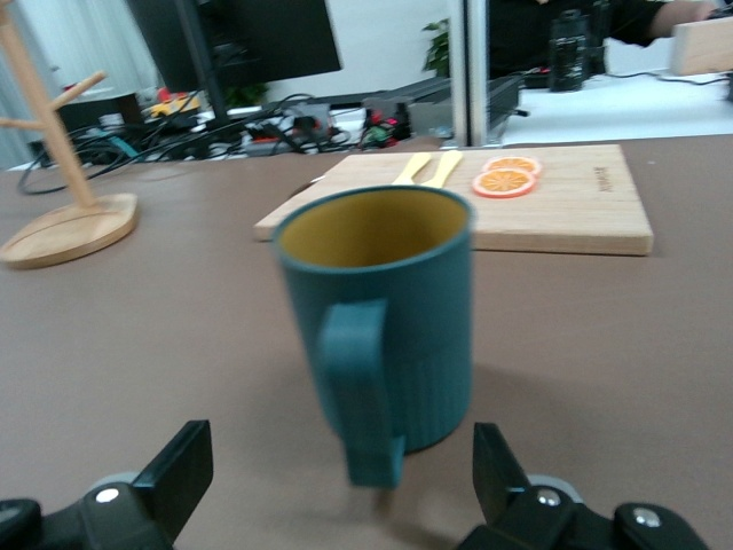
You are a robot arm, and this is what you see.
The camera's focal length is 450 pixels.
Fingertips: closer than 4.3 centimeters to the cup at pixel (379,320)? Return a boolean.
false
